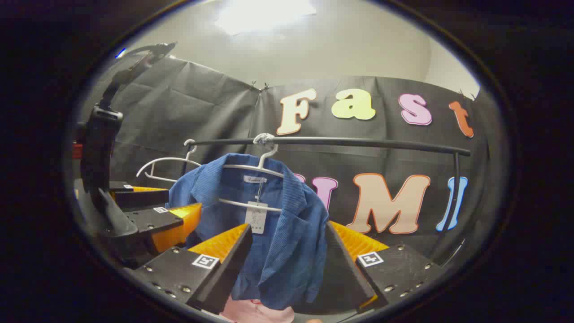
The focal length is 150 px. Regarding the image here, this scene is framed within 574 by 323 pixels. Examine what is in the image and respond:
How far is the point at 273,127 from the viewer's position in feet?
3.067

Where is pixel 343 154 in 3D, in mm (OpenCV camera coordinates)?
(258, -56, 634)

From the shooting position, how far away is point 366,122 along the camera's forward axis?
63.9cm

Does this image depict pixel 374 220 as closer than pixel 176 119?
Yes

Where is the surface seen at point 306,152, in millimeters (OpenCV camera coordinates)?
(97, -74, 746)

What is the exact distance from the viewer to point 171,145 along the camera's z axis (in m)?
0.605

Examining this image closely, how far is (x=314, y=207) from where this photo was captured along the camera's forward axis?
1.264 ft

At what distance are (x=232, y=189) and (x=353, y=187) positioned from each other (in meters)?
0.493

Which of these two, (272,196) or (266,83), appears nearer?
(272,196)

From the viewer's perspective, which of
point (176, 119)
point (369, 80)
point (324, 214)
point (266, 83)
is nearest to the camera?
point (324, 214)

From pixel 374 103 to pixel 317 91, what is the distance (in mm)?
412

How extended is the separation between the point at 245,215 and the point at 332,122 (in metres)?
0.686

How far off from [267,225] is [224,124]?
820 mm

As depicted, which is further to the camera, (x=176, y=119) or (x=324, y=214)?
(x=176, y=119)

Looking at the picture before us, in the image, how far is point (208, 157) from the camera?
73.1 cm

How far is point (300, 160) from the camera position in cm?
75.6

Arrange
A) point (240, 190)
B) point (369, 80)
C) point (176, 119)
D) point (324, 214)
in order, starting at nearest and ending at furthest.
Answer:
point (240, 190), point (324, 214), point (176, 119), point (369, 80)

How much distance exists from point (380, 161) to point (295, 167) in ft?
1.412

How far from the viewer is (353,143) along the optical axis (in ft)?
0.873

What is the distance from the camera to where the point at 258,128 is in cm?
100.5

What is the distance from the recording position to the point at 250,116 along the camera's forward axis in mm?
1049

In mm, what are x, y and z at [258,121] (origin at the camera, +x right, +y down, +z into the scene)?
(-223, -375, 1031)

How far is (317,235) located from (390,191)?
14.90 inches
